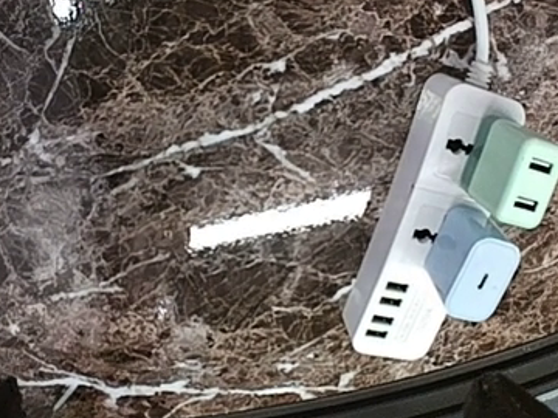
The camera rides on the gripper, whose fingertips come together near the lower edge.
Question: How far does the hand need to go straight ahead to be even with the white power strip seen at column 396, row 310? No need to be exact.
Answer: ~147 millimetres

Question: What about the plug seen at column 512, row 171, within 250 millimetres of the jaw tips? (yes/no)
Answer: Yes

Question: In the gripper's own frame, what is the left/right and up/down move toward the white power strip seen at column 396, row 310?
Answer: Right 82 millimetres, then down 111 millimetres

